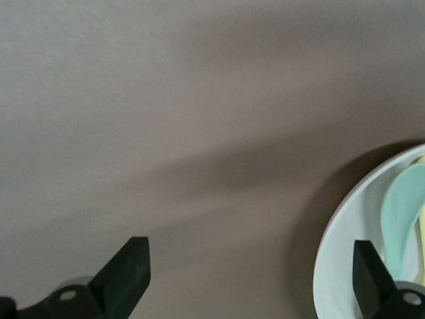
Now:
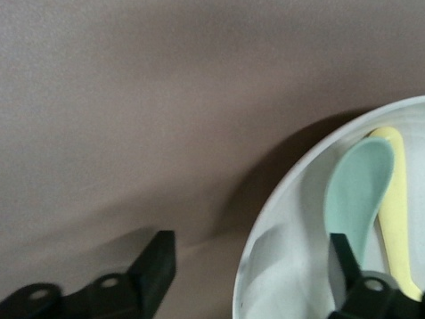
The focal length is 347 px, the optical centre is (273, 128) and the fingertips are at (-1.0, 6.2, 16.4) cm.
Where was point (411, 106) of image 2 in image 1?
out of view
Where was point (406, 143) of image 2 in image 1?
out of view
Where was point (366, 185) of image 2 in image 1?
[412, 196]
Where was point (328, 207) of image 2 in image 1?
[383, 208]
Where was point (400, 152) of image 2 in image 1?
out of view
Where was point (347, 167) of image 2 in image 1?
[401, 181]
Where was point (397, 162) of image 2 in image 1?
out of view
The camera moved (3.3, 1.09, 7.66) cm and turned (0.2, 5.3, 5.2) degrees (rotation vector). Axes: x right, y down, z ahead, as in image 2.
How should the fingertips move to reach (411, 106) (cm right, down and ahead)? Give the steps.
Match in image 1: out of view, so can't triangulate
Depth ~ 17.0 cm
Right of the camera = (x - centre x) * depth / focal length = (411 - 273) * 17.0 / 347 = 6.8 cm
Down from the camera = (y - centre y) * depth / focal length = (106 - 128) * 17.0 / 347 = -1.1 cm
From the fingertips = (right, down, depth) - fingertips = (6.8, -1.1, 17.0) - (-1.0, 6.2, 16.4) = (7.8, -7.3, 0.6) cm
Between the fingers? no
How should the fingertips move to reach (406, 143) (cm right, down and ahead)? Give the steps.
Match in image 1: out of view, so can't triangulate
Depth ~ 18.8 cm
Right of the camera = (x - centre x) * depth / focal length = (406 - 273) * 18.8 / 347 = 7.2 cm
Down from the camera = (y - centre y) * depth / focal length = (143 - 128) * 18.8 / 347 = 0.8 cm
From the fingertips = (right, down, depth) - fingertips = (7.2, 0.8, 18.8) - (-1.0, 6.2, 16.4) = (8.2, -5.4, 2.4) cm
Between the fingers? no
